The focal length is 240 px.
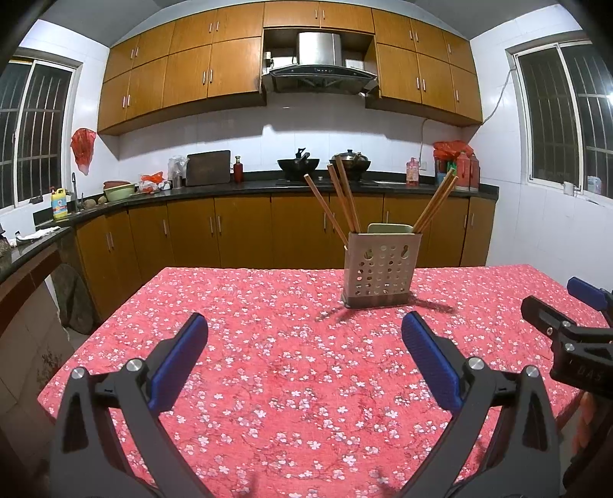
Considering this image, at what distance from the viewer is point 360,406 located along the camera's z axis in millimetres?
219

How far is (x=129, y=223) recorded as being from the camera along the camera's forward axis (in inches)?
56.89

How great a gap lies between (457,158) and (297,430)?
7.427ft

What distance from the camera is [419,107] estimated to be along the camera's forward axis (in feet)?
5.17

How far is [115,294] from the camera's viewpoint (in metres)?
1.25

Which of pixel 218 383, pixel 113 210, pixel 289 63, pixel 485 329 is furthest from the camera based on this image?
pixel 289 63

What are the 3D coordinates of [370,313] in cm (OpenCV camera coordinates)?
(11.6, 11.4, 40.4)

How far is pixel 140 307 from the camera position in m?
0.38

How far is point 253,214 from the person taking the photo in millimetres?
1508

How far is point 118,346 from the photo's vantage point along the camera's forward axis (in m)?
0.27

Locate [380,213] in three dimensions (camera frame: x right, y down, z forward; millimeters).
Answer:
(515, -251, 1559)

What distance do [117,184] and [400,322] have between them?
7.788 ft

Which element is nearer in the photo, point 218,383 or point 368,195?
point 218,383

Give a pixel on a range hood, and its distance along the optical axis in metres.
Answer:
(318, 63), 1.412 metres

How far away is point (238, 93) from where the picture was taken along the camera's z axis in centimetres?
141.2

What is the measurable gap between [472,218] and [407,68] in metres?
1.38

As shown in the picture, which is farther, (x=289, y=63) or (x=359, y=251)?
(x=289, y=63)

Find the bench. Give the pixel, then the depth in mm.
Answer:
(268, 368), 281 mm

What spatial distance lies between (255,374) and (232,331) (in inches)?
4.03
